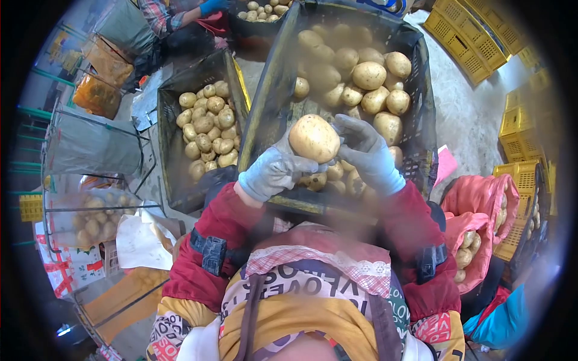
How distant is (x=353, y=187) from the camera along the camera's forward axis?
471 millimetres

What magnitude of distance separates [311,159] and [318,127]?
51 mm

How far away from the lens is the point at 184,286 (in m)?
0.207

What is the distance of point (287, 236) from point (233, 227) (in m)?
0.107

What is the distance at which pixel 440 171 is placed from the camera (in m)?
0.638

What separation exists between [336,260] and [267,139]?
314 mm

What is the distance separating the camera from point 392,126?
0.404 metres

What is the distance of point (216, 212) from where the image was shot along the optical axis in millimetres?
289

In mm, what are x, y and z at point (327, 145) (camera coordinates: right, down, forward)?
(57, -60, 268)

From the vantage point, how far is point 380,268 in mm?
242

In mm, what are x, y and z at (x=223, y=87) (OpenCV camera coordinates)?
(-297, -444, 709)

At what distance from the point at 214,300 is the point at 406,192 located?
35.0 centimetres

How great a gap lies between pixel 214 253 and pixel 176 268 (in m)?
0.086

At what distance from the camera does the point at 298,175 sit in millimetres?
323

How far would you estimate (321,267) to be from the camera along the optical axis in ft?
0.822

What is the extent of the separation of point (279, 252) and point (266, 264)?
1.05 inches

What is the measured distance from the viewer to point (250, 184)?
29.1 centimetres

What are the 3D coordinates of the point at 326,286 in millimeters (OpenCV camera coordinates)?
(49, 137, 220)
